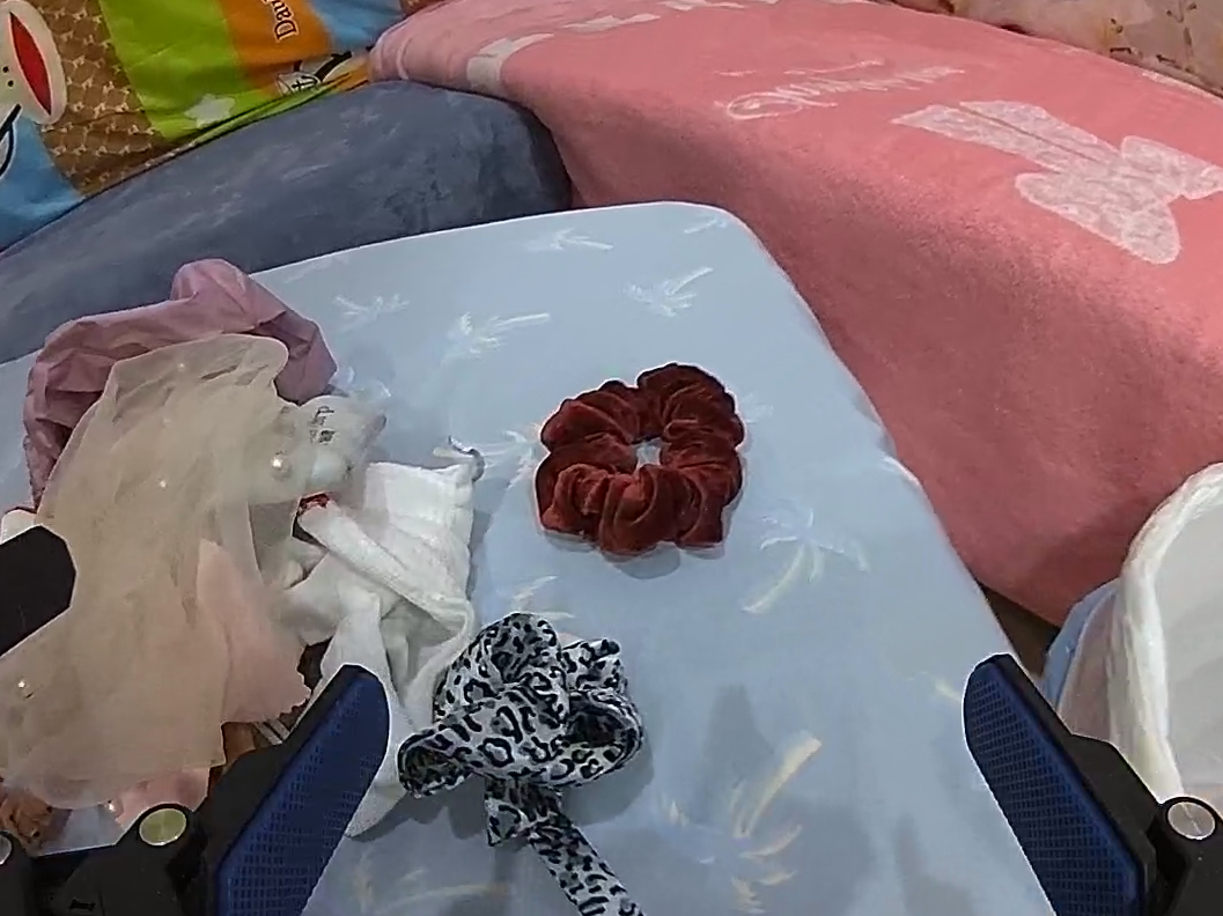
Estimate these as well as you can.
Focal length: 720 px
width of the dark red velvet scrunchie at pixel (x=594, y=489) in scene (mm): 67
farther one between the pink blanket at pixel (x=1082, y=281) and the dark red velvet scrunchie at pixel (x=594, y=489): pink blanket
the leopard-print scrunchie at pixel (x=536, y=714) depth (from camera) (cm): 15.5
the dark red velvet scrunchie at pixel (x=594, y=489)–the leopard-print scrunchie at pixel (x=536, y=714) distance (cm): 9.2
